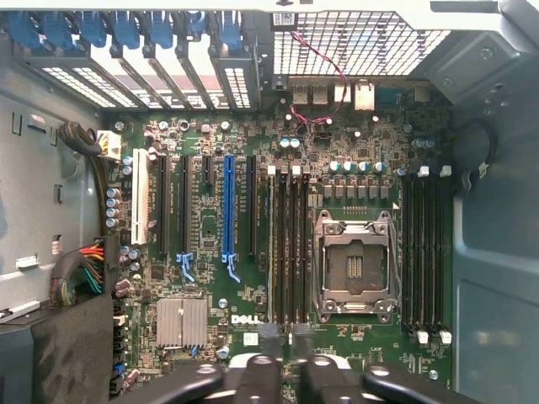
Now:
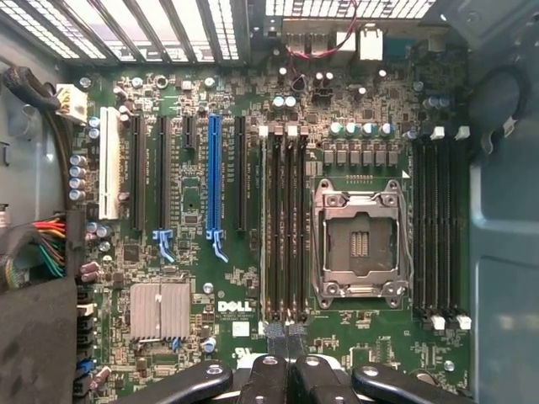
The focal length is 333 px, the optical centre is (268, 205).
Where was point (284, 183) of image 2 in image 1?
[289, 213]
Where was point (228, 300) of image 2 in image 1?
[240, 314]
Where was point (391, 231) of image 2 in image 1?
[382, 256]
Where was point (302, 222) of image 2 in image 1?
[305, 247]
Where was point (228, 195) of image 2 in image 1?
[241, 223]
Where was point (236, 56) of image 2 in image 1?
[248, 106]
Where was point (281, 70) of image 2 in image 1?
[287, 116]
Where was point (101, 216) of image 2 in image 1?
[133, 242]
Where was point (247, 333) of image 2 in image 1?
[256, 343]
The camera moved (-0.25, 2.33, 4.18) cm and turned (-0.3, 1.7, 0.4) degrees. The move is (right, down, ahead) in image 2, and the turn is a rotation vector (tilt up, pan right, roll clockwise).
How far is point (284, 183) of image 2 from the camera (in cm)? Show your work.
Same point in image 1: (289, 213)
Lens distortion: small
Without the rotation = (289, 213) rotated by (0.3, -1.7, -0.4) degrees = (279, 211)
Parallax in y = 211 − 183 = 28 px
Pixels from centre = 211 − 205 = 6 px
Depth = (focal length × move down − pixels from centre × move ahead) / parallax = (333 × 2.33 − 6 × 4.18) / 28 = (775.89 − 25.08) / 28 = 750.81 / 28 = 26.8 cm
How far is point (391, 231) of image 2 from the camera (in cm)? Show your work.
Same point in image 1: (382, 256)
Lens distortion: small
Without the rotation = (382, 256) rotated by (0.3, -1.7, -0.4) degrees = (371, 253)
Parallax in y = 253 − 231 = 22 px
Pixels from centre = 253 − 205 = 48 px
Depth = (focal length × move down − pixels from centre × move ahead) / parallax = (333 × 2.33 − 48 × 4.18) / 22 = (775.89 − 200.64) / 22 = 575.25 / 22 = 26.1 cm
